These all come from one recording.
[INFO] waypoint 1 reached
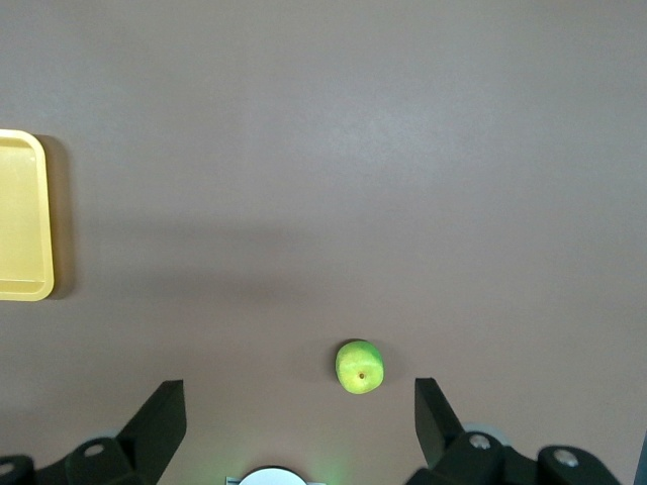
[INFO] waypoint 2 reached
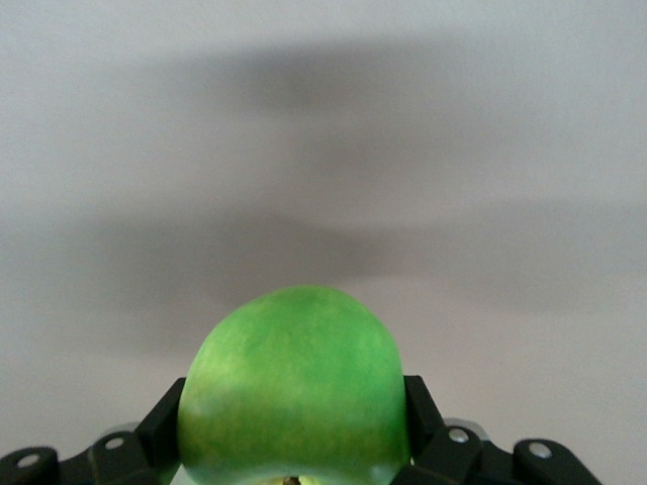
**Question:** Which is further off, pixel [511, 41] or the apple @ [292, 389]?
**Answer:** pixel [511, 41]

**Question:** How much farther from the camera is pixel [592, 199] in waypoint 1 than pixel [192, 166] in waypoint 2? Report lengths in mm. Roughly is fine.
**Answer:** 389

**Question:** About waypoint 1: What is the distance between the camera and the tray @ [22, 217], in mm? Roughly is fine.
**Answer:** 625

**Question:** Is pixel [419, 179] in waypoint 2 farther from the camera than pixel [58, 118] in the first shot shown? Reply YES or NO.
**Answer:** NO

